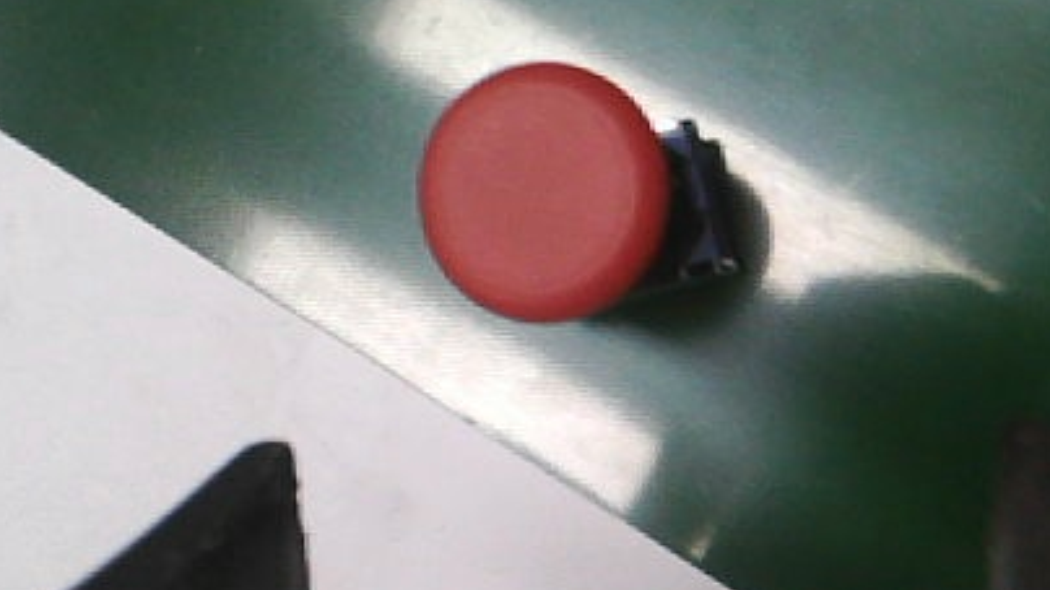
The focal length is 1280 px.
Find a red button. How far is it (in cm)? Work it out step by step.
Pixel: (541, 180)
Edges: (544, 63), (544, 320)
Span in the image = 320 - 63 = 257 px
Real span ~ 3.6 cm
Depth = focal length * real span / span in the image = 1280 * 3.6 / 257 = 17.9 cm
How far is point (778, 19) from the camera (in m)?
0.253
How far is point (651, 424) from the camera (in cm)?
25.1
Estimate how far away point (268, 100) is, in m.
0.274
